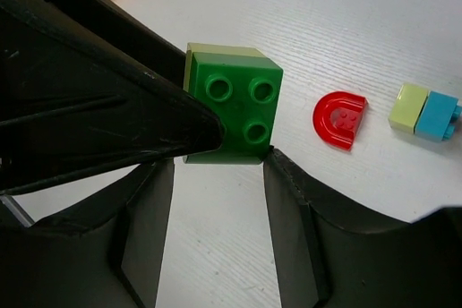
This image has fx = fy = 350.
The length of the green brick at (412,98) is about 3.7 centimeters.
The distance from the camera to the green brick at (412,98) is 26.9 centimeters.
